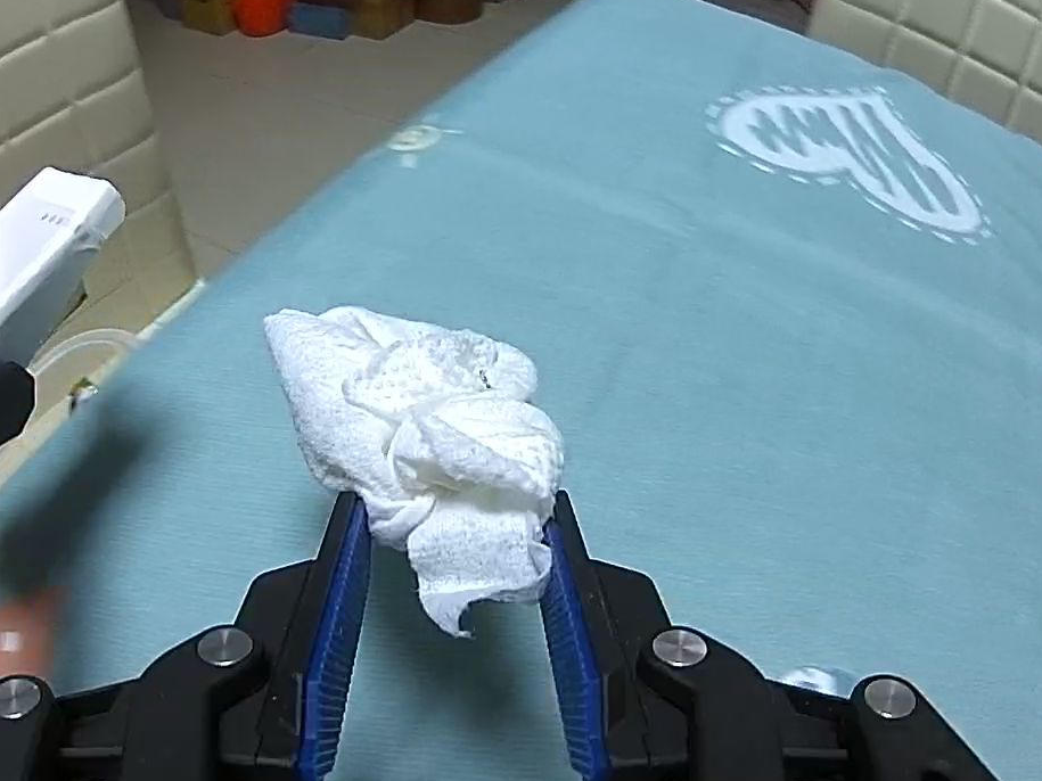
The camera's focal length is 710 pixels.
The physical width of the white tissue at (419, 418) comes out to 0.04 m.
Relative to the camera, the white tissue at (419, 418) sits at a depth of 0.12 m.
